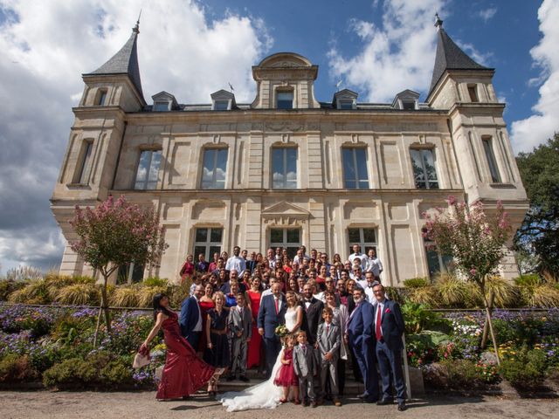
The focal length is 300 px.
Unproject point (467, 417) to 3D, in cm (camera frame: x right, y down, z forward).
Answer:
(269, 298, 432)

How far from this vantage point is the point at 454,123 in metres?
14.9

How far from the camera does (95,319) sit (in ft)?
27.6

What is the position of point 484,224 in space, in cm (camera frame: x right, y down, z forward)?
(511, 38, 753)

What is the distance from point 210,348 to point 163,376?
2.73 ft

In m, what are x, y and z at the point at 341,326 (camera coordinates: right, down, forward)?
(1.15, 2.17, 5.57)

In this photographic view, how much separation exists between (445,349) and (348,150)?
10625mm

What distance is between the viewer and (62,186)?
1347cm

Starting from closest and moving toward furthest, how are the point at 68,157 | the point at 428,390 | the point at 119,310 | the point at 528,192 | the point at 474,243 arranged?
1. the point at 428,390
2. the point at 474,243
3. the point at 119,310
4. the point at 68,157
5. the point at 528,192

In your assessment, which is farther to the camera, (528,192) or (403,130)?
(528,192)

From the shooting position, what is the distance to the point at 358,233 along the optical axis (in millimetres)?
13648

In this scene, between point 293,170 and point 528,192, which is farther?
point 528,192

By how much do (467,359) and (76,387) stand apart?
7.68 m

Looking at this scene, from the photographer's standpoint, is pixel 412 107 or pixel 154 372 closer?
pixel 154 372

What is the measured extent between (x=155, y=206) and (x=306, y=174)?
713cm

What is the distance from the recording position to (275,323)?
5586 millimetres

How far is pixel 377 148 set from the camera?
15.0 metres

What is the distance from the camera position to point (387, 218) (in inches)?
535

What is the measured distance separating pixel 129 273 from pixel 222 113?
8.79m

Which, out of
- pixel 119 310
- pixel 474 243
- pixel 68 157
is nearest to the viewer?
pixel 474 243

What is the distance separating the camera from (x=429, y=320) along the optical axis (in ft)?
24.9

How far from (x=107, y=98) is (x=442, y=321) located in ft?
56.3

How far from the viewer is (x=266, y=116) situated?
50.3ft
